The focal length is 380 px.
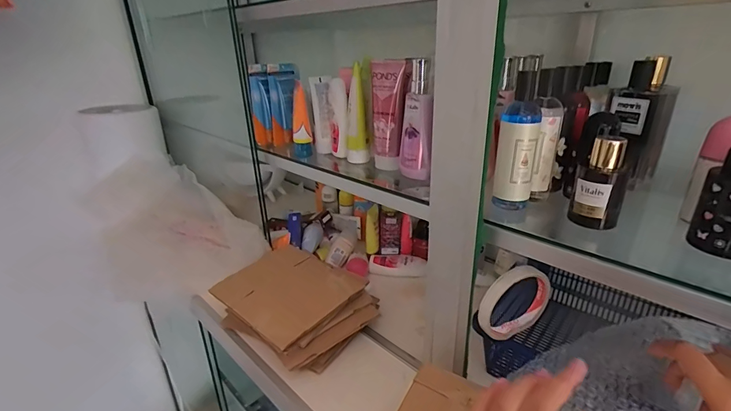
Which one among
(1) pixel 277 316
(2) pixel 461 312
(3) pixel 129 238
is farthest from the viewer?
(3) pixel 129 238

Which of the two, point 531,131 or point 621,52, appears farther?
point 621,52

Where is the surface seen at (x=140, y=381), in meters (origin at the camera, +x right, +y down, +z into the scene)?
(-0.786, 0.613, 1.308)

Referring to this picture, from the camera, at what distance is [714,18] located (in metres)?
0.638

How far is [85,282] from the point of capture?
1031mm

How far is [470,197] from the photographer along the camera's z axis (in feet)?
1.225

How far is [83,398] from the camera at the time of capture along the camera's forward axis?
1216 mm

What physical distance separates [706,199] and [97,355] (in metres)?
1.510

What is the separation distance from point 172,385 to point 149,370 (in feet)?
0.324

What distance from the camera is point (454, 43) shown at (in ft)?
1.132

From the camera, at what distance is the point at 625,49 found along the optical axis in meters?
0.680

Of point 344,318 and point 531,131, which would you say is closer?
point 531,131

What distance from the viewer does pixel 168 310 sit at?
122.7cm

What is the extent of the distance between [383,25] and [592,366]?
0.867 m

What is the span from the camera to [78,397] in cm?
120.8

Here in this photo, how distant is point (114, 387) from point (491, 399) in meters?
1.431

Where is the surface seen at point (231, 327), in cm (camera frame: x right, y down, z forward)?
(-21.7, 19.7, 60.6)

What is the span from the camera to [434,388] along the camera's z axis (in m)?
0.397

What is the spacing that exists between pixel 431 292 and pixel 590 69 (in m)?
0.358

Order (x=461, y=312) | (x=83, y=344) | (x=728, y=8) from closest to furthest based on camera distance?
(x=461, y=312) → (x=728, y=8) → (x=83, y=344)

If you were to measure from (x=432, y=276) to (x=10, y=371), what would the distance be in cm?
125.3

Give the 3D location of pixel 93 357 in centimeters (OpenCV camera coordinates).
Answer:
(-85.6, 47.8, 118.3)

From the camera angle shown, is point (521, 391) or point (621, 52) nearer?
point (521, 391)
